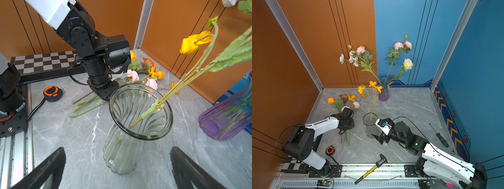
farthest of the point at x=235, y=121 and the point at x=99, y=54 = The point at x=235, y=121.
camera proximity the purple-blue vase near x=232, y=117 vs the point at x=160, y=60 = The purple-blue vase near x=232, y=117.
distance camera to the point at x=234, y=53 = 0.11 m.
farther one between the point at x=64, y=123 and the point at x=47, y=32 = The point at x=47, y=32.
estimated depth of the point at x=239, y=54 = 0.11 m.
